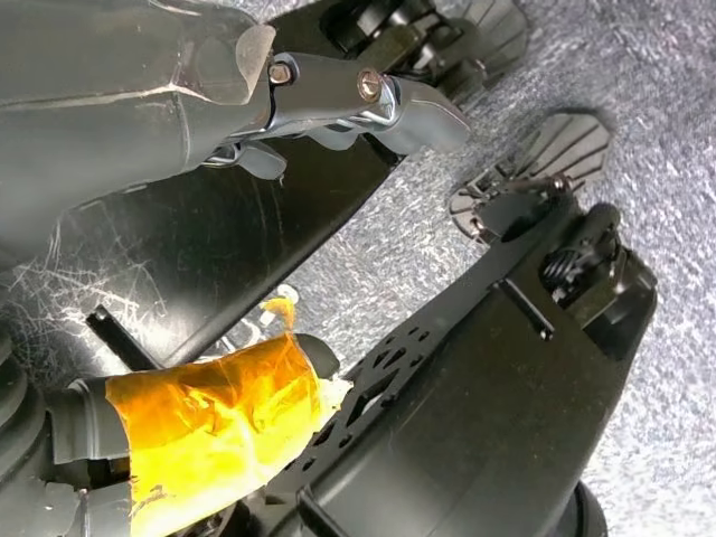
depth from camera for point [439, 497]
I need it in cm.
about 20.9 cm
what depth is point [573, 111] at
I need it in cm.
about 60.2 cm
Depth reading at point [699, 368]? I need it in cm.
about 70.9 cm
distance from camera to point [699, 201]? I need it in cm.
about 59.9 cm
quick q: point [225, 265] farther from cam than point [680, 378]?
no
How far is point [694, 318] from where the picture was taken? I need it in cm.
about 67.5 cm
